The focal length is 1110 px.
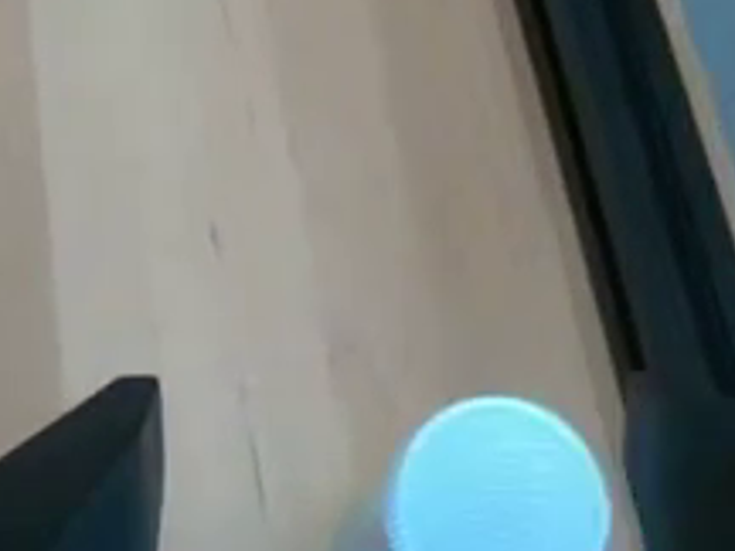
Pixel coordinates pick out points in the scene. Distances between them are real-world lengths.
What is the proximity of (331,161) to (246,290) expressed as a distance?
0.031m

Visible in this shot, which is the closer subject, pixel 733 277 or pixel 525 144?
pixel 733 277

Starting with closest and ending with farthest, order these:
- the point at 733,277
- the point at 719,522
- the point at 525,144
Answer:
the point at 719,522 → the point at 733,277 → the point at 525,144

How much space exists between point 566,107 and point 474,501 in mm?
108

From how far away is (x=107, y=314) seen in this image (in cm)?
19.4

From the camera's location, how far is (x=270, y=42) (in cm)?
21.8

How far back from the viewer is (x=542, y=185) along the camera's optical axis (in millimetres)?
216

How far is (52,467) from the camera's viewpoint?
0.083 metres

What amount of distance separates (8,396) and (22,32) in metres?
0.072

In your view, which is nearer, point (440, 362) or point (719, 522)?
point (719, 522)

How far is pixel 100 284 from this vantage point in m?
0.196

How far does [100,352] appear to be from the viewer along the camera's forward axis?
0.628 ft

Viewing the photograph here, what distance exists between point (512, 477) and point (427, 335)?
7.0 centimetres

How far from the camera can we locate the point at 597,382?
0.204m

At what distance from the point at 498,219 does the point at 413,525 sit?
0.304ft

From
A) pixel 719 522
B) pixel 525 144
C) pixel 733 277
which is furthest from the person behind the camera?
pixel 525 144

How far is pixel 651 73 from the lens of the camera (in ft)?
0.689

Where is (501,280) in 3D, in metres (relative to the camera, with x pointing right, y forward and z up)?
(0.025, 0.208, -0.001)

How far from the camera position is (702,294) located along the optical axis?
0.198m

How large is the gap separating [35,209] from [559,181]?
0.100 metres

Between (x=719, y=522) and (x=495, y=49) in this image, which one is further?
(x=495, y=49)

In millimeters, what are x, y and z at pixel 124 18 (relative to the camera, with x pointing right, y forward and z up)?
(-48, 215, 51)

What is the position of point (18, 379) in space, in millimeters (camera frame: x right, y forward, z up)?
(-60, 187, -18)
